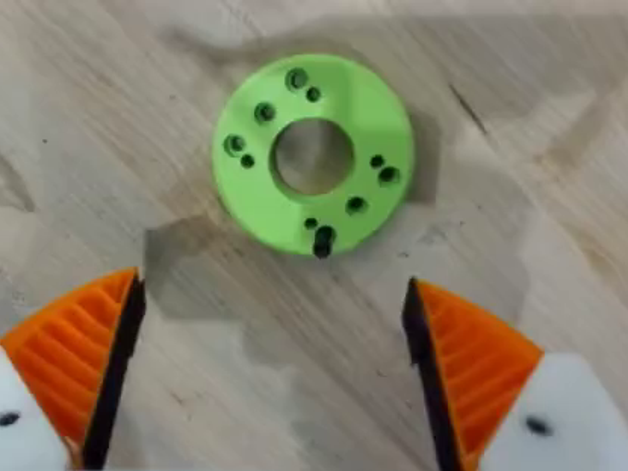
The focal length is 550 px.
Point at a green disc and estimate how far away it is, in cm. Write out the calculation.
Location: (312, 85)
Edges: (241, 225), (384, 82)
Span in pixels = sqrt((384 - 241)^2 + (225 - 82)^2) = 202 px
Physical span: about 8.7 cm
Depth = focal length * physical span / span in pixels = 550 * 8.7 / 202 = 23.7 cm
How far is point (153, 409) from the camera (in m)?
0.312
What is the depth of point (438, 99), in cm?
25.2
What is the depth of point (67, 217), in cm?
28.0
